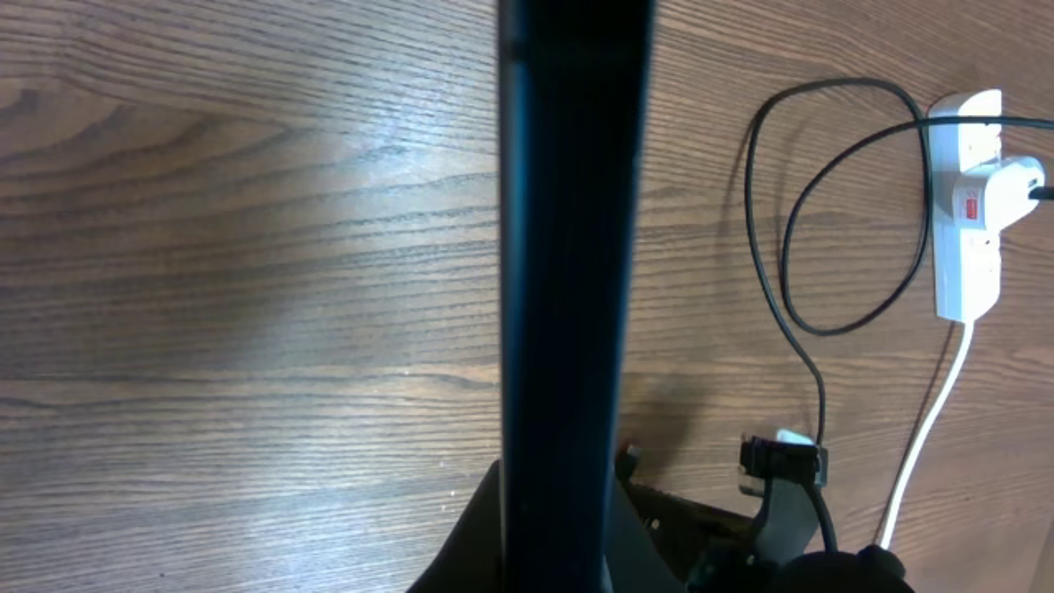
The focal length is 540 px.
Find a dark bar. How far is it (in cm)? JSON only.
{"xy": [572, 43], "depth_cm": 3.9}
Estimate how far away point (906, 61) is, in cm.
42.0
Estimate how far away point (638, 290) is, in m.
0.359
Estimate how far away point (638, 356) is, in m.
0.371
